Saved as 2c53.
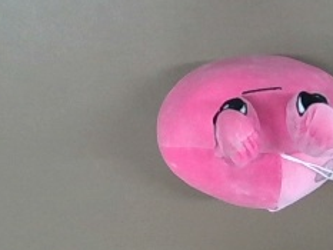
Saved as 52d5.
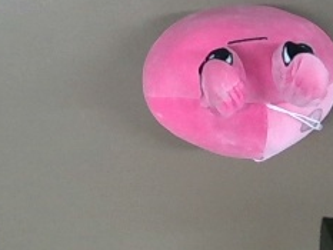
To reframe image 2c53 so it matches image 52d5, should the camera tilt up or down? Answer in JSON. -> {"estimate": "down"}
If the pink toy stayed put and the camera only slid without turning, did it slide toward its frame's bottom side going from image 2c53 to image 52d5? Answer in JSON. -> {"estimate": "yes"}
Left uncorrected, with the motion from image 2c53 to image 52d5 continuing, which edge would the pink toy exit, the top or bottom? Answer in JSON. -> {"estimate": "top"}
